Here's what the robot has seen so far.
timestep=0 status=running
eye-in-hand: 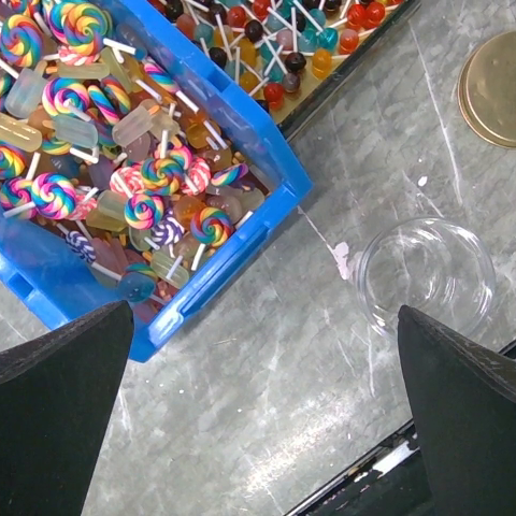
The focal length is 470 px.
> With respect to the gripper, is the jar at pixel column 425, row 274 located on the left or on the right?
Right
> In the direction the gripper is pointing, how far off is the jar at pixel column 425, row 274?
12.7 cm
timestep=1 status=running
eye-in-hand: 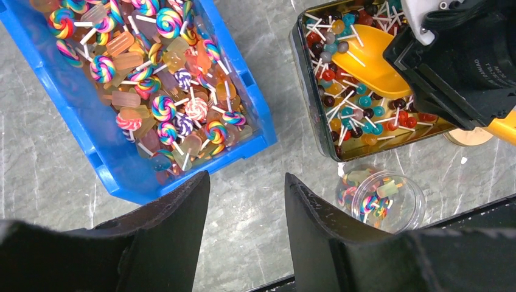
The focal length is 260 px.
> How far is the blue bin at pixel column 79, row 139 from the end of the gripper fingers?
15.3 cm
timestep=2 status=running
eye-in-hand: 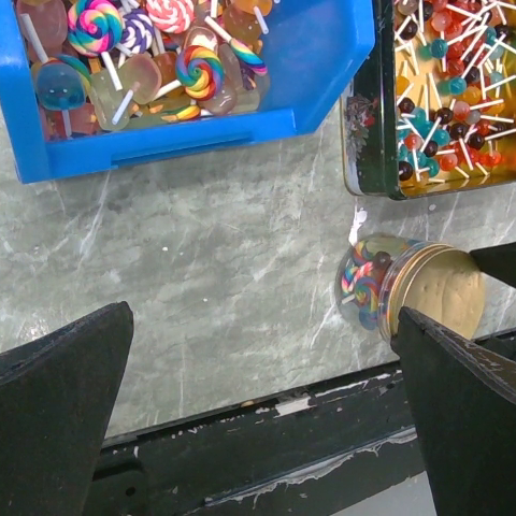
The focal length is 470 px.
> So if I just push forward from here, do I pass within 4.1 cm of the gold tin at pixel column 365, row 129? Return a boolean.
False
